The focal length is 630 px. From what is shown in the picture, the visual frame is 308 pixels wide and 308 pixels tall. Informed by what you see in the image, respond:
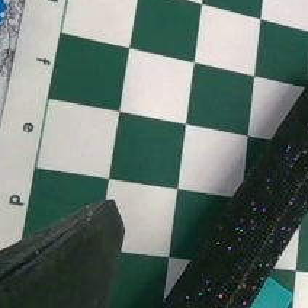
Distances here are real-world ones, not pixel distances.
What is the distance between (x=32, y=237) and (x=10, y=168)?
0.708 feet

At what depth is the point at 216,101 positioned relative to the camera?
1.193 feet

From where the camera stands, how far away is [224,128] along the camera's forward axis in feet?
1.186

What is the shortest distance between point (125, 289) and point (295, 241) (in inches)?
3.90

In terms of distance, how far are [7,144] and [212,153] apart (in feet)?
0.348

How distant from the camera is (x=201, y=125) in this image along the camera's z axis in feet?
1.179

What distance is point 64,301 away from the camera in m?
0.124

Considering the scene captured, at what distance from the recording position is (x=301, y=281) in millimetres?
354

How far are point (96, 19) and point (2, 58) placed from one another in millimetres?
53

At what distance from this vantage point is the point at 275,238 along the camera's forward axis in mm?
320

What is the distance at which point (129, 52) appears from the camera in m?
0.360

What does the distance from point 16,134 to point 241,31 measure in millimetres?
139

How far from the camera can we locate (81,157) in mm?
345

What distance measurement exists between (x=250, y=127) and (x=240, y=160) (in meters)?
0.021

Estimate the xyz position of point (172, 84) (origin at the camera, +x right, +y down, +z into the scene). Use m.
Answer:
(0.012, -0.039, 0.361)

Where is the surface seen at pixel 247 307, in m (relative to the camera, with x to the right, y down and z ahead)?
(0.048, 0.078, 0.317)

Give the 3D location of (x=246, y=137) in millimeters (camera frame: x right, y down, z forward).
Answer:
(54, -10, 363)

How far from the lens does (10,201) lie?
0.335 m
